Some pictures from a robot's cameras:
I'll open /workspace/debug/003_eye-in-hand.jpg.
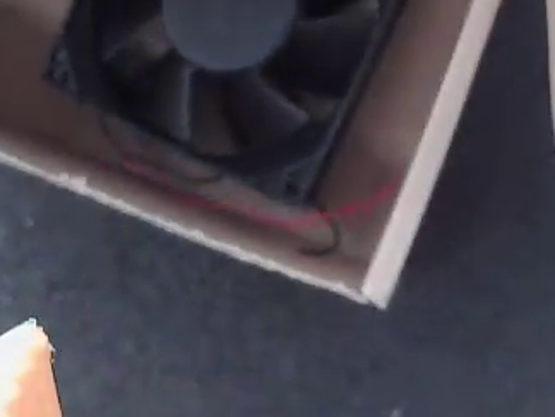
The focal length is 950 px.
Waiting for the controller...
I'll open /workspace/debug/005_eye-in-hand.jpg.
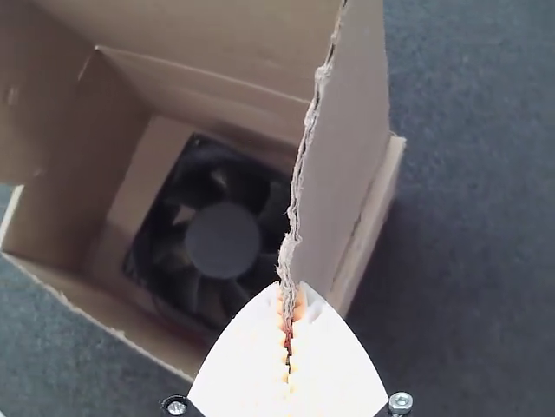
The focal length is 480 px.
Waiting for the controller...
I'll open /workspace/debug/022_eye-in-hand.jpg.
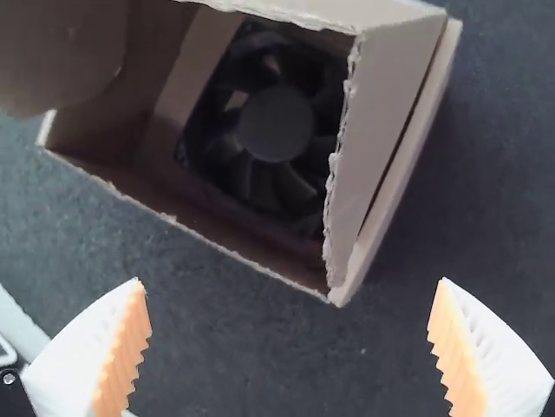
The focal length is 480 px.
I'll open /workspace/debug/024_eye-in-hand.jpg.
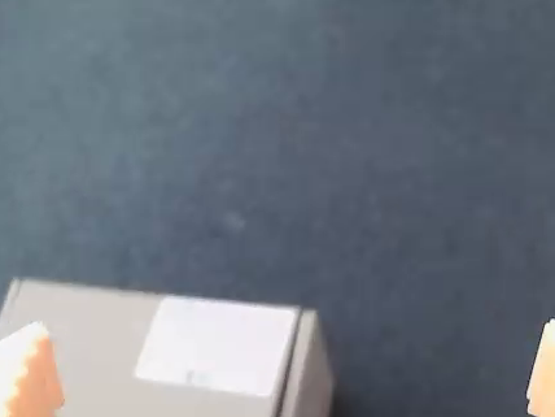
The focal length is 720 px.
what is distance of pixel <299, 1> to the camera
About 0.640 meters.
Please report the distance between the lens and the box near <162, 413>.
About 0.321 meters.
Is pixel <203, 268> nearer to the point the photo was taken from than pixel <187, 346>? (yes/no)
No.
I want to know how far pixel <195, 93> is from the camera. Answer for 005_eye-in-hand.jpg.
About 0.243 meters.
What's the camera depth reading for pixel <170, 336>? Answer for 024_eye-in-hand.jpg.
About 0.347 meters.
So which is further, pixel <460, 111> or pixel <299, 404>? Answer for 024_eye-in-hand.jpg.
Pixel <460, 111>.
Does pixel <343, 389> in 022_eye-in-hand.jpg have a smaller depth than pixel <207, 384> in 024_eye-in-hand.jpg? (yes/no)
Yes.
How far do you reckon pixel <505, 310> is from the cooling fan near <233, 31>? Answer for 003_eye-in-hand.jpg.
About 0.123 meters.
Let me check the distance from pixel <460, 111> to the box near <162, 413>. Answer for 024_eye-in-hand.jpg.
About 0.324 meters.
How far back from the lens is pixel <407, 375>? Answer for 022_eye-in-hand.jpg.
About 0.256 meters.
